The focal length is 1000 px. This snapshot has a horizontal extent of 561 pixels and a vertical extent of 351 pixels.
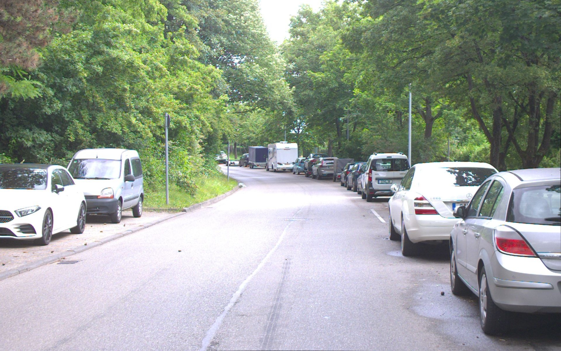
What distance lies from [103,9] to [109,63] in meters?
2.21

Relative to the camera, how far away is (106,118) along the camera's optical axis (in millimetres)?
30910

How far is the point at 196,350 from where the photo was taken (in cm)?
804

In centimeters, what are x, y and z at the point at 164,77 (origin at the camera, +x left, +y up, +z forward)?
(377, 309, 3320)

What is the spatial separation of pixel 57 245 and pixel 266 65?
157ft

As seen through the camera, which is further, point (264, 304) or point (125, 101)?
point (125, 101)

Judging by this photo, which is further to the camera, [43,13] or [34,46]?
[34,46]

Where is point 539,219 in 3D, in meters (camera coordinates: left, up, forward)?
(-2.17, -0.40, 8.34)

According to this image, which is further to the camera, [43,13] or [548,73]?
[548,73]

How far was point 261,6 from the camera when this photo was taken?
6661 cm

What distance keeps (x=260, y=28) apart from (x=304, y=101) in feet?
43.3

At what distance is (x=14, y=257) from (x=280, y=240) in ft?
18.2

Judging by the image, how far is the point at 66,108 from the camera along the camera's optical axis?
2943cm

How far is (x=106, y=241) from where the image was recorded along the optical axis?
18.6m

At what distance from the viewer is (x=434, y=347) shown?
8271 mm

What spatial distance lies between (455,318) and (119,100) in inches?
1110

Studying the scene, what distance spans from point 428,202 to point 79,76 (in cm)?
1900

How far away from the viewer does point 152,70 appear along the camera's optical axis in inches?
1258

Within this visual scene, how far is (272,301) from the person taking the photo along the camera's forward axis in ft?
36.4

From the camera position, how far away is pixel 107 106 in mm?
31357

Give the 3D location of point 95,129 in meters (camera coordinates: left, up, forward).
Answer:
(5.72, 1.33, 31.29)

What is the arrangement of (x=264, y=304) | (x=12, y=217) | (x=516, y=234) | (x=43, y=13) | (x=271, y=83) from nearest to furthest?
1. (x=516, y=234)
2. (x=264, y=304)
3. (x=12, y=217)
4. (x=43, y=13)
5. (x=271, y=83)

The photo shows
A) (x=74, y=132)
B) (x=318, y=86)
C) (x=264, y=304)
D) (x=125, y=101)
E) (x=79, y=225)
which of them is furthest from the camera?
(x=318, y=86)
